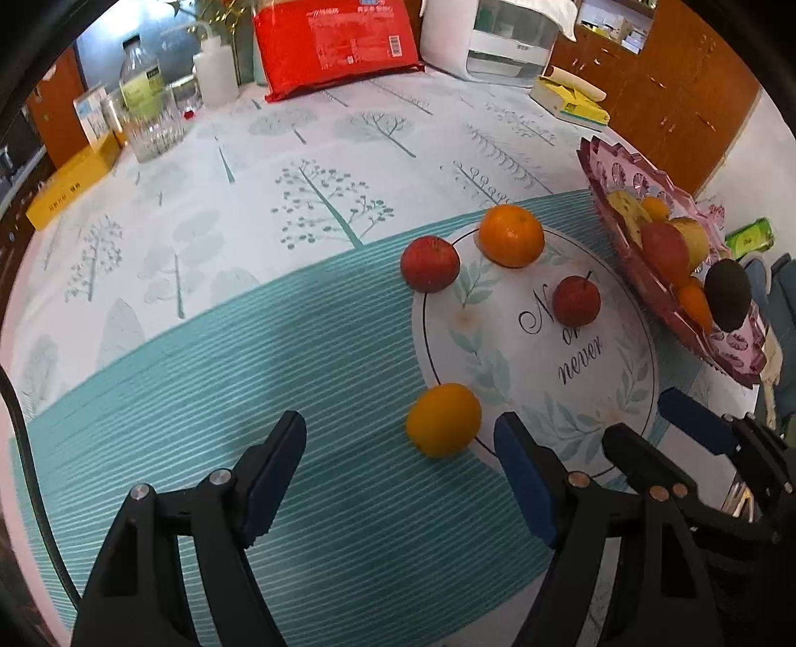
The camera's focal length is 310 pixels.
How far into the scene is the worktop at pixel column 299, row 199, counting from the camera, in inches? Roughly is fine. 8
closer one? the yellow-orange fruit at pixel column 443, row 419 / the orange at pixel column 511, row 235 yellow-orange fruit
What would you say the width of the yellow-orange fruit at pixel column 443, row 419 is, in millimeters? 35
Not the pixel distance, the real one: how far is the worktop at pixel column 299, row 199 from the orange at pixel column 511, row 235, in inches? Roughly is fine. 6
